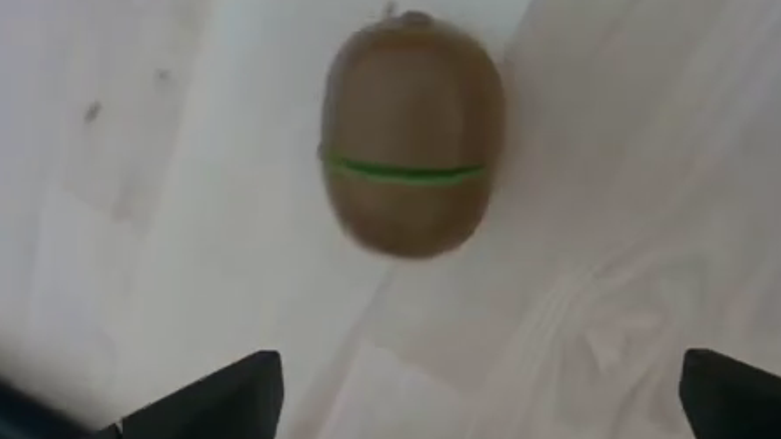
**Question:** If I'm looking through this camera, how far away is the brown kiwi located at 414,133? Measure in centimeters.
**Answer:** 13.8 cm.

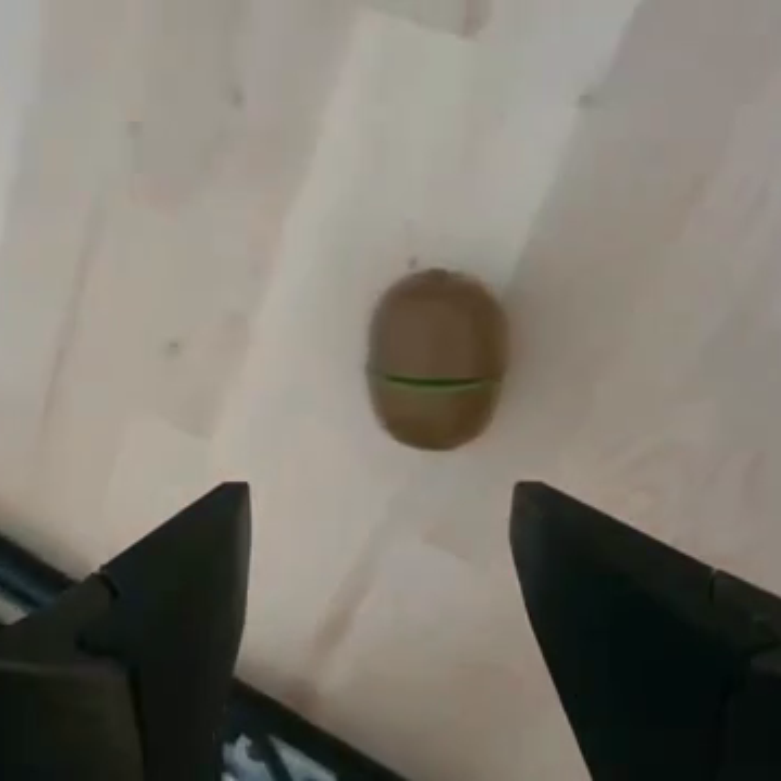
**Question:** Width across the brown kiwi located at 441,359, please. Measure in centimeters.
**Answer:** 4.9 cm.

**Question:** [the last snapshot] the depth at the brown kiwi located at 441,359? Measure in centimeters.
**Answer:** 24.0 cm.

